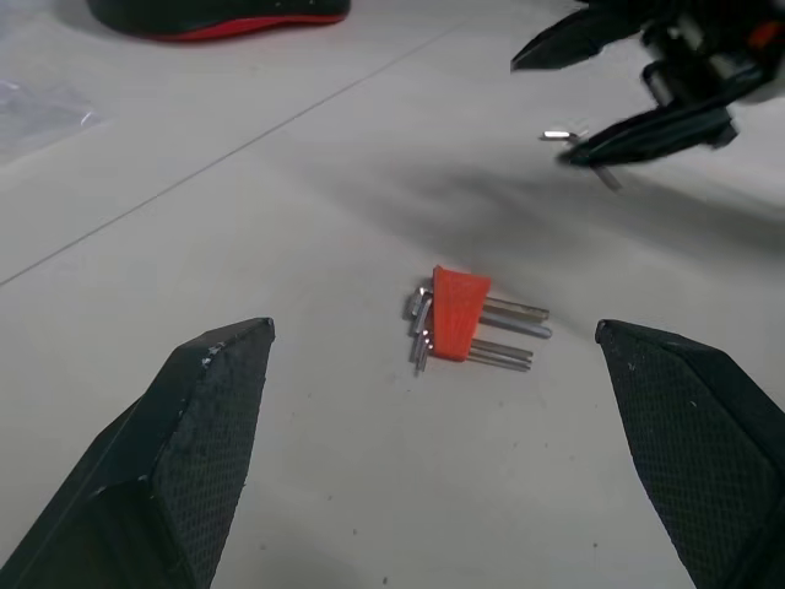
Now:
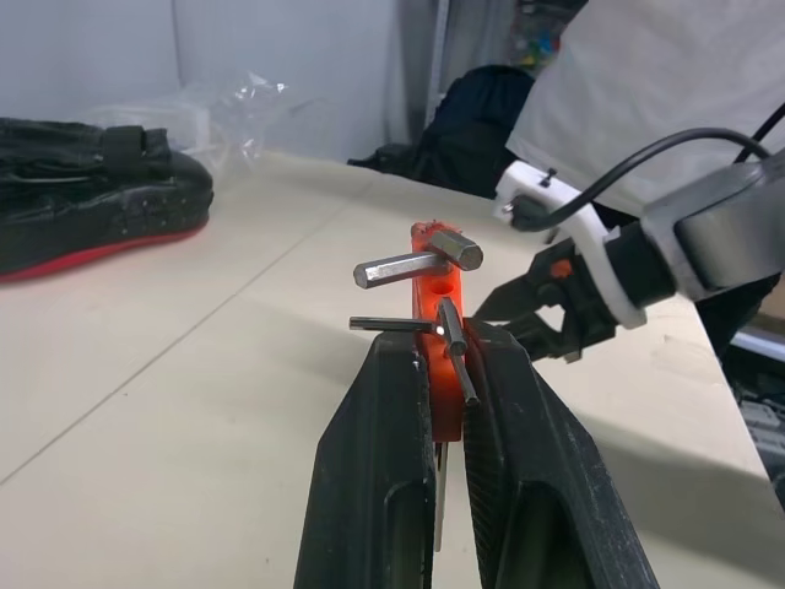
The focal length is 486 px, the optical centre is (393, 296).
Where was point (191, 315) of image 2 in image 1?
[335, 84]
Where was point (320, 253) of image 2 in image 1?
[457, 49]
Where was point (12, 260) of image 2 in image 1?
[185, 21]
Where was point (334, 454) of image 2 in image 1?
on the gripper
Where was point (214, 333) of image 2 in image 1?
[355, 99]
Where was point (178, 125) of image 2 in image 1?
out of view
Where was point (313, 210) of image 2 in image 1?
[453, 10]
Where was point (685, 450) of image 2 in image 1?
out of view
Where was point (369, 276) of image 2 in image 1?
moved
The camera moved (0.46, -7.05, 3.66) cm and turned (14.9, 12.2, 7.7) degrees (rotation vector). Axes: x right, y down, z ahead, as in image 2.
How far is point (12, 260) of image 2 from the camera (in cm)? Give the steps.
In image 1: (185, 21)
Lens distortion: too large to triangulate
Depth ≈ 36.7 cm
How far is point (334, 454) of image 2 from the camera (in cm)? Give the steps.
In image 1: it moves with the camera, so can't triangulate
Depth ≈ 6.4 cm
